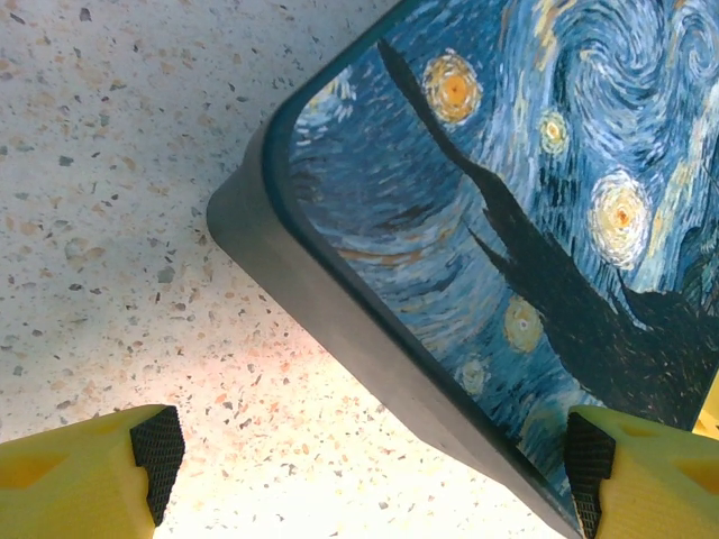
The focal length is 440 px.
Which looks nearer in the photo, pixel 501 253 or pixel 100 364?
pixel 501 253

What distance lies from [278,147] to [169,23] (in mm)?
91

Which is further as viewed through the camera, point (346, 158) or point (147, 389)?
point (147, 389)

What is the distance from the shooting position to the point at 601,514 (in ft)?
0.255

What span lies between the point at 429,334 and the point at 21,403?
0.105 metres

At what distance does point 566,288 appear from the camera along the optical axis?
3.67 inches

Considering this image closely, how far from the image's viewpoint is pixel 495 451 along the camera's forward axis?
8.4 centimetres

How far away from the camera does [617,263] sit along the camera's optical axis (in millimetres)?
102

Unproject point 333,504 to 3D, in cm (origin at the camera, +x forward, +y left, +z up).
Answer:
(14.8, 0.9, -8.0)

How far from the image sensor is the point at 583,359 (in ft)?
0.313

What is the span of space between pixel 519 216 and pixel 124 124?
0.107 m

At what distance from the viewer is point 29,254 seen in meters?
0.111

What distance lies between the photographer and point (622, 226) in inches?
4.05

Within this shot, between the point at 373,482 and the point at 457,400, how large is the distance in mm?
93

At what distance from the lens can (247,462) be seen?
0.443 feet

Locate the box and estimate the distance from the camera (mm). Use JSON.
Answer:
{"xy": [539, 202], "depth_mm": 90}

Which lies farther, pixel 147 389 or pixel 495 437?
pixel 147 389

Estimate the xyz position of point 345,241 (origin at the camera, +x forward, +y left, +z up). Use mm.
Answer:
(70, 2, 4)
